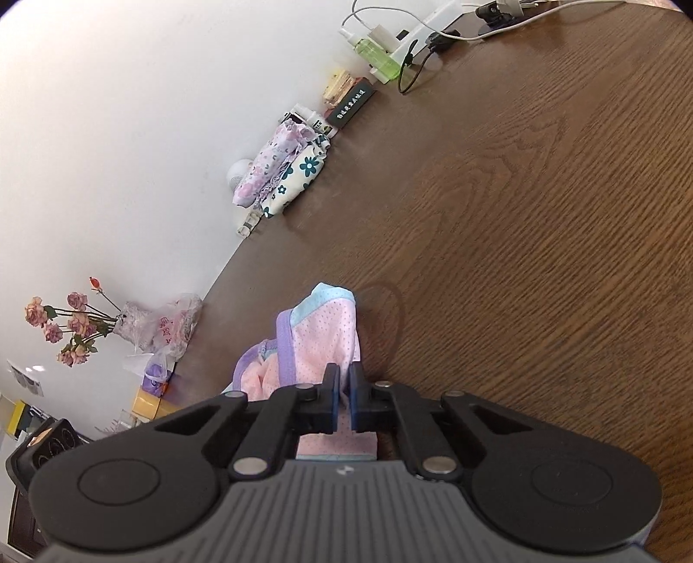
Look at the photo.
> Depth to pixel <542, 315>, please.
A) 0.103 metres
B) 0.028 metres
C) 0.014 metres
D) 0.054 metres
A
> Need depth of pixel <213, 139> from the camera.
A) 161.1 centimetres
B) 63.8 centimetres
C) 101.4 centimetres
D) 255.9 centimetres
B
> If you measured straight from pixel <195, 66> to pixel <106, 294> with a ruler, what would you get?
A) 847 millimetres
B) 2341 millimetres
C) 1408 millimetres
A
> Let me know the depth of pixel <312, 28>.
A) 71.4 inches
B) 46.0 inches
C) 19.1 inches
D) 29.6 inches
C
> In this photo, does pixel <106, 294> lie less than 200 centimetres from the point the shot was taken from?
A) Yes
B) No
A
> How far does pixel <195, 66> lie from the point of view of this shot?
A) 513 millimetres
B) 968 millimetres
A
